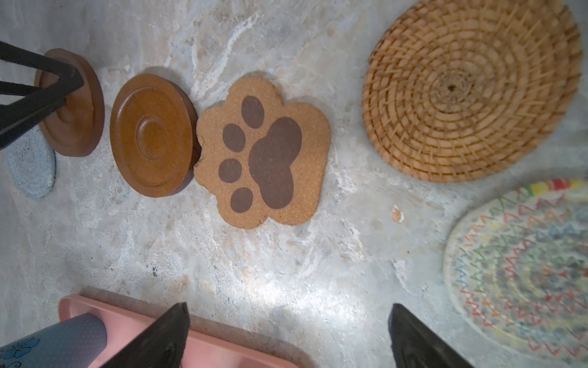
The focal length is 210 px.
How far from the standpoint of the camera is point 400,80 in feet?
0.440

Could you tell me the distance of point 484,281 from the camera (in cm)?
13.7

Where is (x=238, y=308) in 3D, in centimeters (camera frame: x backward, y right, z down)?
(-21.0, -4.5, 10.4)

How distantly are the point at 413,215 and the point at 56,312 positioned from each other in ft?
1.728

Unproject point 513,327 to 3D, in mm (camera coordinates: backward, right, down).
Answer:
(-135, 152, 79)

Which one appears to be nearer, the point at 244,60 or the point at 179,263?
the point at 244,60

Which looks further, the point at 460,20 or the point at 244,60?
the point at 244,60

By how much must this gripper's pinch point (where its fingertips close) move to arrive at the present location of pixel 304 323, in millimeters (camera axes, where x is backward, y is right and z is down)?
(-93, 20, 56)

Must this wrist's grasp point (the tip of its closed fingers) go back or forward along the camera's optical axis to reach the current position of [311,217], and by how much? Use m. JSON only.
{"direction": "forward", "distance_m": 0.071}

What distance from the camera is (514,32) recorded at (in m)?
0.115

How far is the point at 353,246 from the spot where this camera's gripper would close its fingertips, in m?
0.090

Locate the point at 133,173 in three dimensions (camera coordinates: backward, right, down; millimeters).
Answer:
(-221, -160, -25)

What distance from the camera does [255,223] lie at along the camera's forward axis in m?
0.182

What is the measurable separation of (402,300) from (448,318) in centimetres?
3.0

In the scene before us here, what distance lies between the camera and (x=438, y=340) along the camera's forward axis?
2.76 inches

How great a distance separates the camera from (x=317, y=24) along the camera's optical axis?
148 millimetres

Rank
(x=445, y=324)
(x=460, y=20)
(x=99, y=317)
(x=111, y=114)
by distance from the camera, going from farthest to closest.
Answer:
(x=99, y=317)
(x=111, y=114)
(x=445, y=324)
(x=460, y=20)

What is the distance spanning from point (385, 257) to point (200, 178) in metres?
0.171

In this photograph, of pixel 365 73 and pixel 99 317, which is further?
pixel 99 317

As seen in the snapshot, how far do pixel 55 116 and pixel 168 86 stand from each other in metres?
0.175

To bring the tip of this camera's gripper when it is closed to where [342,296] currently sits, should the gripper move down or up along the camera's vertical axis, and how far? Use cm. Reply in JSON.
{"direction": "down", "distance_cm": 2.6}

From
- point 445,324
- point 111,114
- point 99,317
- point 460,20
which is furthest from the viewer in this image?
point 99,317

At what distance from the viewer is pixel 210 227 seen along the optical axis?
0.208 m

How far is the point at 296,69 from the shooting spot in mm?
158

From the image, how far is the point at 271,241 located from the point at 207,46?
0.556ft

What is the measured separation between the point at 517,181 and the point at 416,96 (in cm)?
7.7

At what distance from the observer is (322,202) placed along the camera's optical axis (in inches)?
6.57
